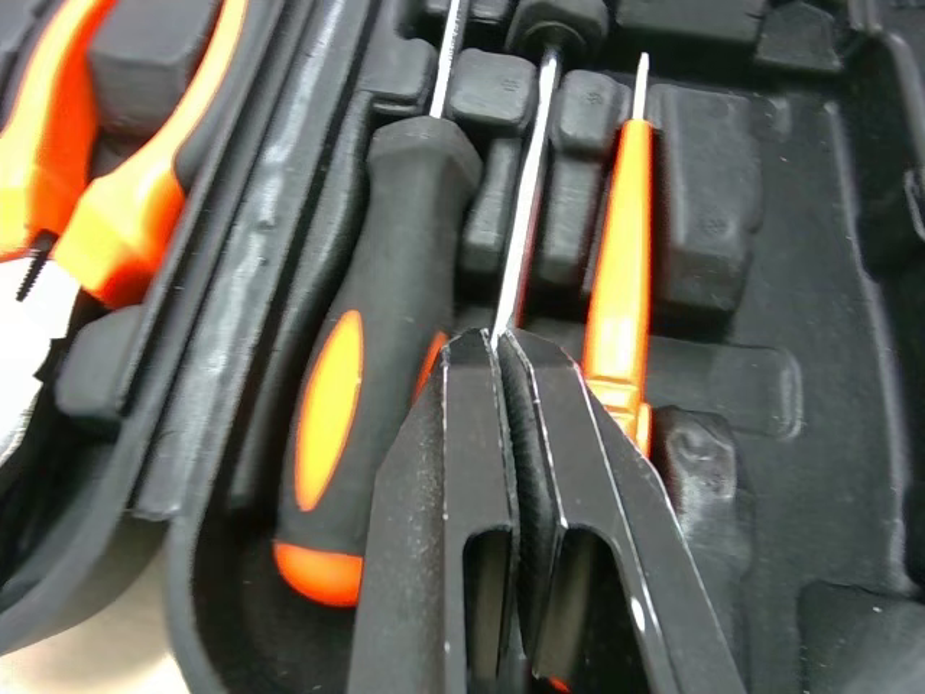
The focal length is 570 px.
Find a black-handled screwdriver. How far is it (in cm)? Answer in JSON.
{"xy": [367, 362], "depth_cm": 9.6}
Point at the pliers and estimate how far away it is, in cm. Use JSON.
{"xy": [87, 130], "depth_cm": 13.1}
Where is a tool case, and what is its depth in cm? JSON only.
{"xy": [810, 288], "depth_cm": 13.1}
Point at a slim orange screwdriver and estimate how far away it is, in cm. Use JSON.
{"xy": [614, 275], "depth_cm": 11.0}
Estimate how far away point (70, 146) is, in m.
0.126
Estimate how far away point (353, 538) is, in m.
0.086
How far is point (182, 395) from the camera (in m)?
0.093
